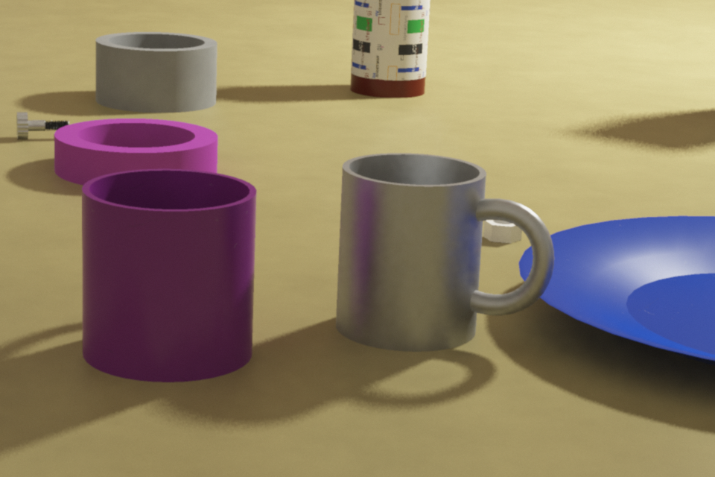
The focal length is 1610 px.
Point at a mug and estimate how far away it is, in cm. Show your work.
Pixel: (167, 274)
Edge pixels: (82, 275), (253, 275)
Span in the image = 253 - 82 = 171 px
True span: about 7.4 cm
Distance from the camera = focal length * true span / span in the image = 1610 * 7.4 / 171 = 69.7 cm
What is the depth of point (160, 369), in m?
0.68
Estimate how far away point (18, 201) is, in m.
0.96
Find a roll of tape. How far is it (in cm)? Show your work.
Pixel: (156, 71)
Edge pixels: (96, 72), (216, 72)
Span in the image = 216 - 96 = 120 px
True span: about 9.3 cm
Distance from the camera = focal length * true span / span in the image = 1610 * 9.3 / 120 = 124.8 cm
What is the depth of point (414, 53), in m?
1.34
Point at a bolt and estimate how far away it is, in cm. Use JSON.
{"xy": [35, 125], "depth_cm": 112.4}
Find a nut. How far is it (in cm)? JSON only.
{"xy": [501, 232], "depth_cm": 92.0}
